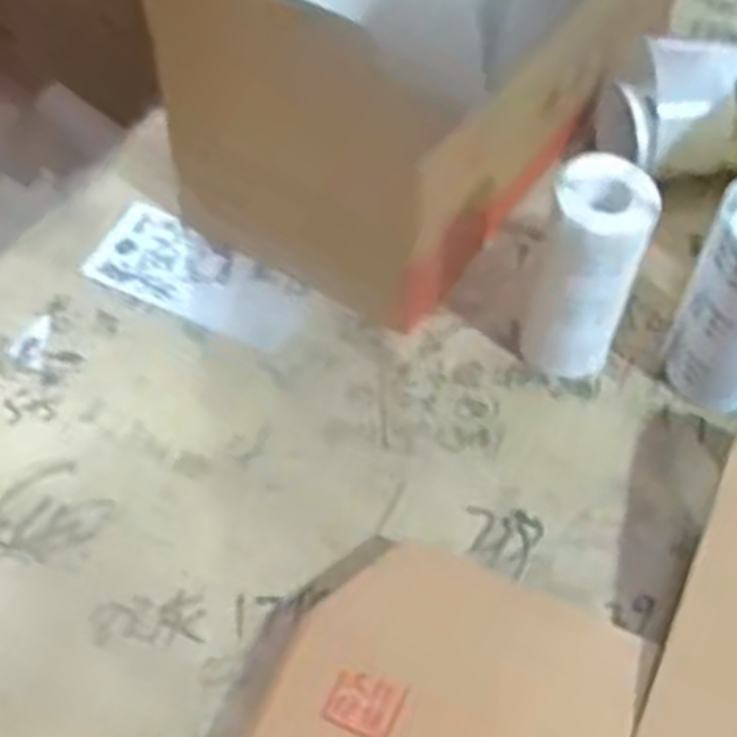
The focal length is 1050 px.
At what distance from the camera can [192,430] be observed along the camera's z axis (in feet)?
1.468

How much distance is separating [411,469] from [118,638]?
0.431 feet

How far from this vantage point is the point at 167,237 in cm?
51.5

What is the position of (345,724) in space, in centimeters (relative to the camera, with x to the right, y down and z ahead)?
(-0.8, 12.2, 36.2)

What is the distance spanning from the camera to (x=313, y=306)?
48.8 cm

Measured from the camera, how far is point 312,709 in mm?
363

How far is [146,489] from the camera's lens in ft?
1.415

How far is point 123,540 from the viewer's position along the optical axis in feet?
1.370

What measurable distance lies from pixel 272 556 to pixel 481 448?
0.099 m

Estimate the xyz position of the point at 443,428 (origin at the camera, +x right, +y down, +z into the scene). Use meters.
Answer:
(0.032, 0.026, 0.449)

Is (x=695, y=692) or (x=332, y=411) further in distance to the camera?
(x=332, y=411)

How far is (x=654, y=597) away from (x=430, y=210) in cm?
18.0

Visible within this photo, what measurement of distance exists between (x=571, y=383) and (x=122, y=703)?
0.229m

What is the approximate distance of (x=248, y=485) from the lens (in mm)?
432

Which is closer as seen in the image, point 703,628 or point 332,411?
point 703,628

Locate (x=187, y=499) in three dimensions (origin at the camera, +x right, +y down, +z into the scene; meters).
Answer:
(-0.072, 0.053, 0.429)

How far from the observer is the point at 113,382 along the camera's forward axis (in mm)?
462

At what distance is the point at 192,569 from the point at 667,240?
27.7 centimetres

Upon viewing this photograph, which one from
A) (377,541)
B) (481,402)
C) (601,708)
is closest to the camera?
(601,708)

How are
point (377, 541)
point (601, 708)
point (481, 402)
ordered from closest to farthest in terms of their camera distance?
point (601, 708) → point (377, 541) → point (481, 402)

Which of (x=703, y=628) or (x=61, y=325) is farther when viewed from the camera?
(x=61, y=325)

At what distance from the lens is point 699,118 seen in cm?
50.3

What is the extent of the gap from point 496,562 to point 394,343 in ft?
0.366
